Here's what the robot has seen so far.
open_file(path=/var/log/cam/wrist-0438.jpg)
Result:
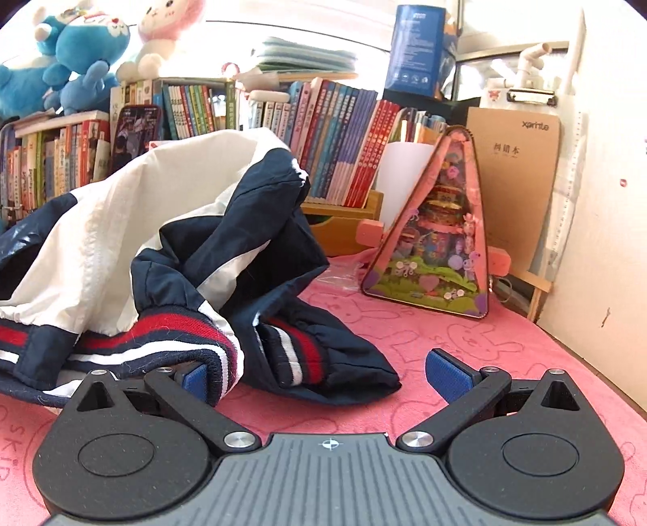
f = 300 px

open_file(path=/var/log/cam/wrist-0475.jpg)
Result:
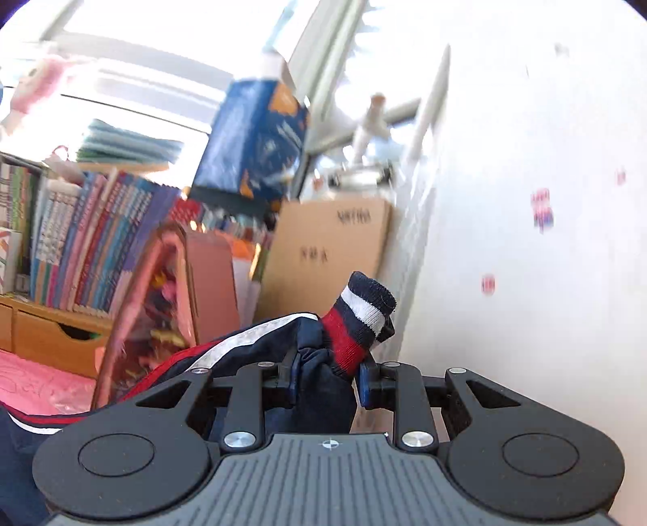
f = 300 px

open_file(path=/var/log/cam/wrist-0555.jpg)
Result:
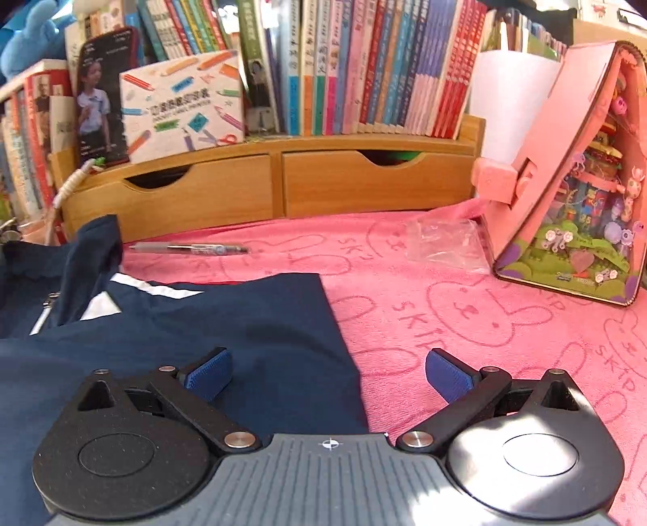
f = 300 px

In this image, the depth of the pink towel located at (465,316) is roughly 20.4 cm.
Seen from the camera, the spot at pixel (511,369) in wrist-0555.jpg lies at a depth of 16.2 cm.
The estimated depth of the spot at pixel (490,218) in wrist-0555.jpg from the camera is 27.8 cm.
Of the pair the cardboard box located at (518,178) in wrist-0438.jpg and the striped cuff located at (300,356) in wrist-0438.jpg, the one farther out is the cardboard box.
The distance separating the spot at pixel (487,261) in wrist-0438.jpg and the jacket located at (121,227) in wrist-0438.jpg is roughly 40.5 cm.
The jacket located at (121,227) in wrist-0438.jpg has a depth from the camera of 21.5 cm.
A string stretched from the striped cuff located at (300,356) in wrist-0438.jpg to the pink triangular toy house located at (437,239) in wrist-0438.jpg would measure 25.4 cm.
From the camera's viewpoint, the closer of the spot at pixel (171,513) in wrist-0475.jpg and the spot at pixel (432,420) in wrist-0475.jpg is the spot at pixel (171,513) in wrist-0475.jpg.
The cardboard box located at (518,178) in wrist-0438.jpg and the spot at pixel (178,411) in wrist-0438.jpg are 52.3 cm apart.
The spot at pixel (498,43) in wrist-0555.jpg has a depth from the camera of 24.4 cm.
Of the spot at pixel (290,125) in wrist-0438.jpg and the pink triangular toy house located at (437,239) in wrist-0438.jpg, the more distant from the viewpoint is the spot at pixel (290,125) in wrist-0438.jpg.
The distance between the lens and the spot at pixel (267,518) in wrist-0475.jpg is 3.6 cm.
